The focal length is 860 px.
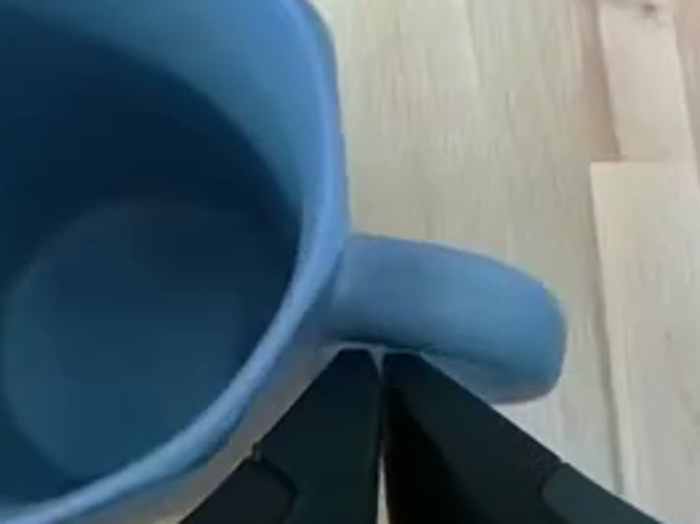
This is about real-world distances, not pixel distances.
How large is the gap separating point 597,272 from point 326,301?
0.268 m

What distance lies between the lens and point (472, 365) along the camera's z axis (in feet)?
0.366

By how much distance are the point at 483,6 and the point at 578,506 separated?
17.2 cm

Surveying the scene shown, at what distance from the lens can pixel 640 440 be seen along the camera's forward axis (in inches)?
12.96

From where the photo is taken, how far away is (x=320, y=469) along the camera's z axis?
7.3 centimetres

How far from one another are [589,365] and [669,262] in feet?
0.179

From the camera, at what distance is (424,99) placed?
8.23 inches

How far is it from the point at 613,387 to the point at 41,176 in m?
0.242

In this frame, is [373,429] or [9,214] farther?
[9,214]

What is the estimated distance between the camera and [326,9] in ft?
0.714

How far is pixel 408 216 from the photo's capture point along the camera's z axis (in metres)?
0.199

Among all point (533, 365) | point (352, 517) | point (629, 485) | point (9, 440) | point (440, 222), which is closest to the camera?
point (352, 517)

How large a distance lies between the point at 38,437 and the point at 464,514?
0.122m

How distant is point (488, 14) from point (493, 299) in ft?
0.416

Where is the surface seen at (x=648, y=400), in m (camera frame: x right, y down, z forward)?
(0.112, 0.052, 0.334)

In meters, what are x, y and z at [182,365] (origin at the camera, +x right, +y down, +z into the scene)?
(-0.034, 0.021, 0.174)

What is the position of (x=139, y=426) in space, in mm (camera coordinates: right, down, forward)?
(-42, 33, 170)

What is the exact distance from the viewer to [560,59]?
0.699 ft

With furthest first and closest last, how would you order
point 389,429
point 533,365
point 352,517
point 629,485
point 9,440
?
point 629,485 → point 9,440 → point 533,365 → point 389,429 → point 352,517

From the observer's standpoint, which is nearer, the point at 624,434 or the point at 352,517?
the point at 352,517

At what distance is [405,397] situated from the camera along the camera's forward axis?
0.091 m

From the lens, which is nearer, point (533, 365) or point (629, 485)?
point (533, 365)

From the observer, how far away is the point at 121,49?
0.142 m
